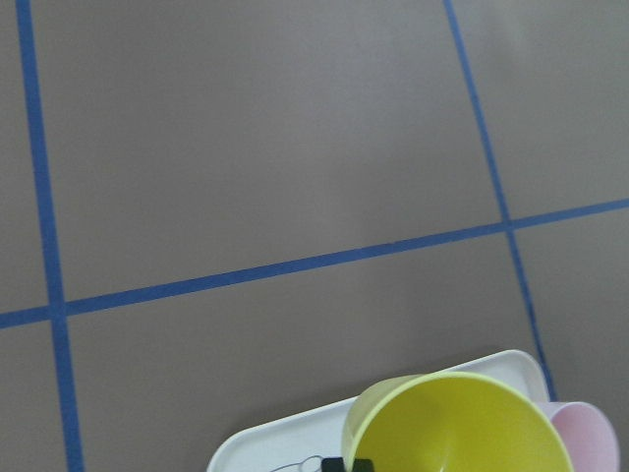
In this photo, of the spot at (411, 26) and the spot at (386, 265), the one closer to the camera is the spot at (386, 265).
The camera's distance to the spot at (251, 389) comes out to 14.7 inches.
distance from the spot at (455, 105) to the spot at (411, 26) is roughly 4.0 inches
